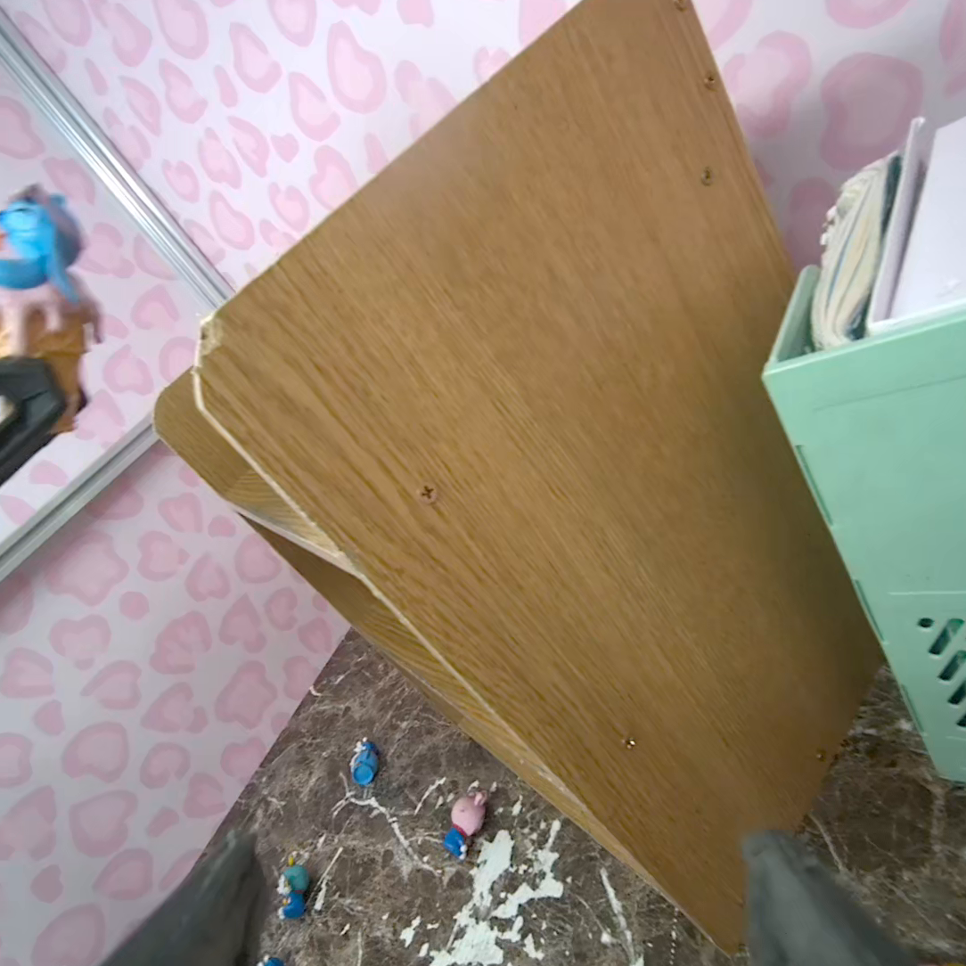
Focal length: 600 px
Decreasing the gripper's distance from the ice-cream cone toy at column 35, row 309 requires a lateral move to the left.
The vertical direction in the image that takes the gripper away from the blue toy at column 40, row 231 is down.
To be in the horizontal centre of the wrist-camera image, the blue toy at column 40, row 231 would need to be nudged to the right.
